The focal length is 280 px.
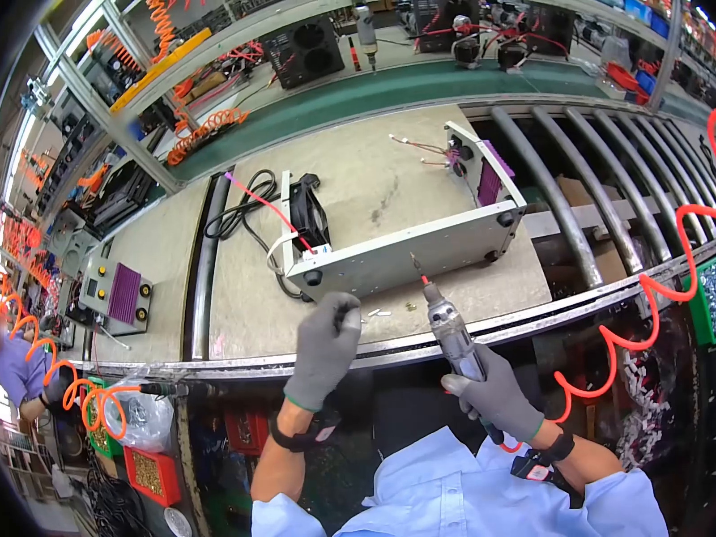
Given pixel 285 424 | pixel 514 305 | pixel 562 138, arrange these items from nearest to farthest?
pixel 285 424
pixel 514 305
pixel 562 138

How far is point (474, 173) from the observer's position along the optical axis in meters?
0.456

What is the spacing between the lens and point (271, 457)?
296mm

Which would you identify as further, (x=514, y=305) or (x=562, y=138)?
(x=562, y=138)

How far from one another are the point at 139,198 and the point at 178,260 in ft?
1.832

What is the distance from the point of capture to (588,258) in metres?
0.414

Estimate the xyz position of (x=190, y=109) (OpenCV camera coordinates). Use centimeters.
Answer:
(-104.1, -97.3, 124.7)

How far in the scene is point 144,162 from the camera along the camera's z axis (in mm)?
735

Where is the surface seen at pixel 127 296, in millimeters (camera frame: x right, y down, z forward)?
(-623, 71, 542)

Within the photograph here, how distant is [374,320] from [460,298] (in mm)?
152

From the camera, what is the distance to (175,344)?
21.99 inches

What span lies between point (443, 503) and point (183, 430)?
1.876ft

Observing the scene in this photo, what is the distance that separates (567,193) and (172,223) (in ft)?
4.971

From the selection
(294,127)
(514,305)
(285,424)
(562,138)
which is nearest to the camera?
(285,424)

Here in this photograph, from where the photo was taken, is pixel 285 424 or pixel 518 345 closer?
pixel 285 424

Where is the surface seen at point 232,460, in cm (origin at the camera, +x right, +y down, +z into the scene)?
(-44.4, 65.0, 70.0)

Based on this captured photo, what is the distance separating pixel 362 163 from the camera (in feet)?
2.075

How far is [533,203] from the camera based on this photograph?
3.472 ft

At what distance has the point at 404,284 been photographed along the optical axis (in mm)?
487

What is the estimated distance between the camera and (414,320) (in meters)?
0.450

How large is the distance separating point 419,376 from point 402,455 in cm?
17.1

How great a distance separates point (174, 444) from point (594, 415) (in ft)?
4.775
